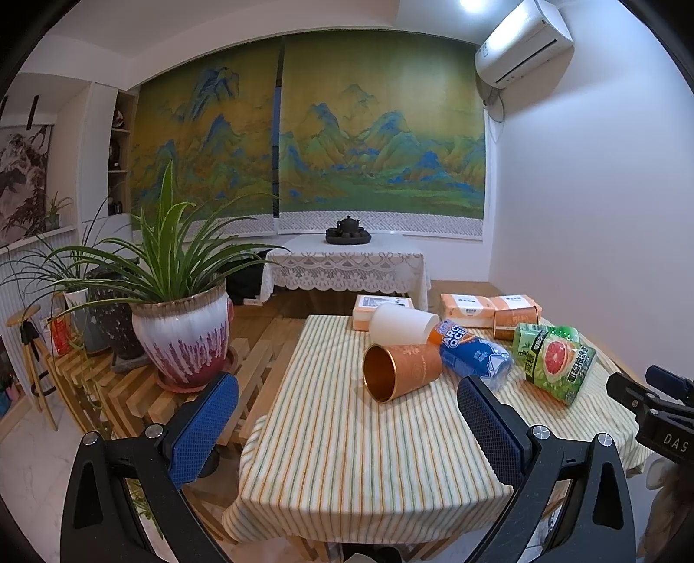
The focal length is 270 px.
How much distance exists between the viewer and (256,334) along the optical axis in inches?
43.26

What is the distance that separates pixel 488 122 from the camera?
4.791 ft

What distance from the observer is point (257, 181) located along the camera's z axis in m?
1.684

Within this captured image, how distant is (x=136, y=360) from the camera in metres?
0.369

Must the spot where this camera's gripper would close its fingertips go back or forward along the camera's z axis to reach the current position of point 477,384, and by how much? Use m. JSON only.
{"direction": "back", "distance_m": 0.033}

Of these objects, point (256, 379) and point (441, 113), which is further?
point (441, 113)

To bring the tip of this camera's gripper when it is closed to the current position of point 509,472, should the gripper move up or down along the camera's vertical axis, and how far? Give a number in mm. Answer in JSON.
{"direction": "down", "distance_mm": 21}

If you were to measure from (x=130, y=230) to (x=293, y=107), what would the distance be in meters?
1.808

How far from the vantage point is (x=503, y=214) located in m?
1.576

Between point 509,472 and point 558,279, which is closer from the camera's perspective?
point 509,472

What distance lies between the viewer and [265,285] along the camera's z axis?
3.891 ft

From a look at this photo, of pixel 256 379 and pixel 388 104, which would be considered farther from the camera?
pixel 388 104

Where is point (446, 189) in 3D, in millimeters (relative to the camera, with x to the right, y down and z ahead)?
(687, -743, 1672)

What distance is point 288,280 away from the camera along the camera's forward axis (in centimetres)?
121.0

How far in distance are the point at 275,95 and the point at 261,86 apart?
0.474 ft

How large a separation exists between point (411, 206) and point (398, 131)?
0.545 meters

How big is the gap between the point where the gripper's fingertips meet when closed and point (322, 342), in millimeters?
333

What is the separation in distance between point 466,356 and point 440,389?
5.8cm

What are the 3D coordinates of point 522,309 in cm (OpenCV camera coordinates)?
(33.1, 2.6, 43.1)

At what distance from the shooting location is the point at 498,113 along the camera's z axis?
4.413 feet

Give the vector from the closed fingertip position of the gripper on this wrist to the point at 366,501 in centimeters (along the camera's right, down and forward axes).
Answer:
(1.6, 14.8, 5.4)

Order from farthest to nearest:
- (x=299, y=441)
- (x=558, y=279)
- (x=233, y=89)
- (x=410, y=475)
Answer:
(x=233, y=89) → (x=558, y=279) → (x=299, y=441) → (x=410, y=475)

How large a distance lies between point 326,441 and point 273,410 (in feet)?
0.268

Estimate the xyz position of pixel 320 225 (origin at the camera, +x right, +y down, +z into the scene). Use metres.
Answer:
(-0.193, -0.482, 1.804)

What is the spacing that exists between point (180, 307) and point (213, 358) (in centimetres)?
9.7

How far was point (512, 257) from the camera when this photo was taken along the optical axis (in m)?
1.501

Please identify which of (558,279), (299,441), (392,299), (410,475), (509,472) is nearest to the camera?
(509,472)
